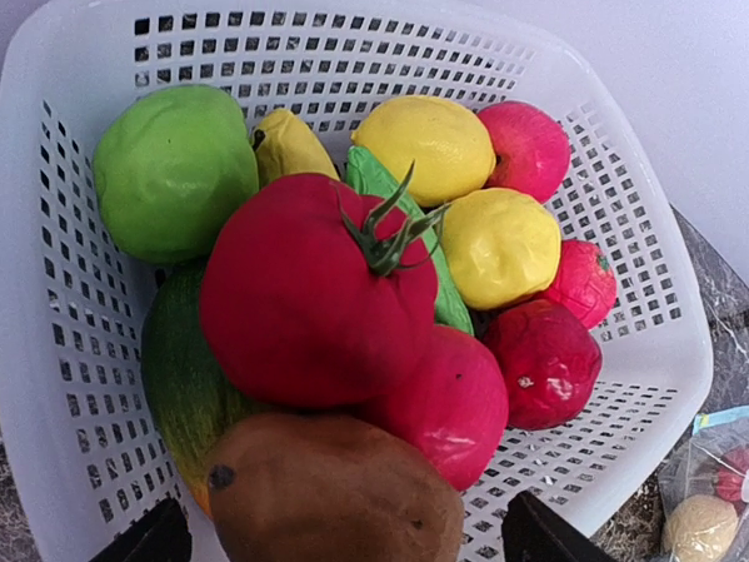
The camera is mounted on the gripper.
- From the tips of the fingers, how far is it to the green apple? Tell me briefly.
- Something like 5.1 in.
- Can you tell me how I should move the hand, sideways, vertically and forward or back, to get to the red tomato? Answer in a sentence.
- You'd move 0.4 in left, 1.7 in up and 1.4 in forward.
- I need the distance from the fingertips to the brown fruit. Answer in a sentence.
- The brown fruit is 0.2 in away.
